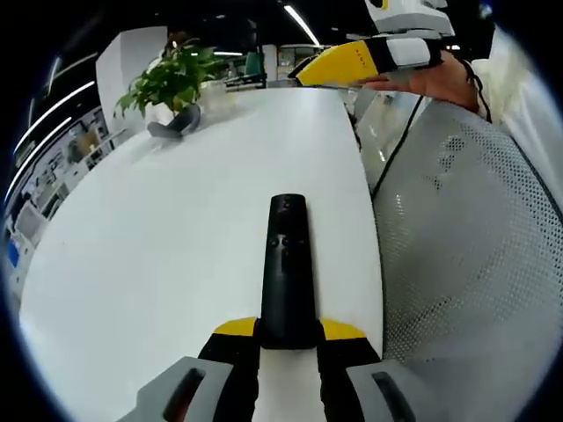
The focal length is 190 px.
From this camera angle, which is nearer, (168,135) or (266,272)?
(266,272)

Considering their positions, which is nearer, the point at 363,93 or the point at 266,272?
the point at 266,272

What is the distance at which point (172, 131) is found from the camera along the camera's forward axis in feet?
1.209

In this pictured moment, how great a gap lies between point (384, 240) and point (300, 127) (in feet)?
1.109

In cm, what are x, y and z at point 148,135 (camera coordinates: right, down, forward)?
(-62.2, -38.8, 56.2)

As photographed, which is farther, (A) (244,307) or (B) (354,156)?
(B) (354,156)

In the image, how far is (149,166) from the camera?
329 millimetres

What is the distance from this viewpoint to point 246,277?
0.154m

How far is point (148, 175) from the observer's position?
0.978 ft

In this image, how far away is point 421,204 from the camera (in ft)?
0.489

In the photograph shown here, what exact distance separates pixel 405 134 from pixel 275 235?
8.09 inches

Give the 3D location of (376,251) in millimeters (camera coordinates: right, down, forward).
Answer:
(82, 26, 163)

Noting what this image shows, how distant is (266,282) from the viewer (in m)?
0.129

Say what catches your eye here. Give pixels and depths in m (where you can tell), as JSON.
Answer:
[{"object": "black remote control", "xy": [286, 268], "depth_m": 0.126}, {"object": "white table", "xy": [157, 229], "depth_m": 0.195}, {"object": "potted plant", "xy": [172, 79]}]

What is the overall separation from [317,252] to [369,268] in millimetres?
51

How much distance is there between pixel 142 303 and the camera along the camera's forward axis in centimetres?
12.9

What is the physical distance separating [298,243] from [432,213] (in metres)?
0.127

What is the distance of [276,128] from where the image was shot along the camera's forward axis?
397 mm
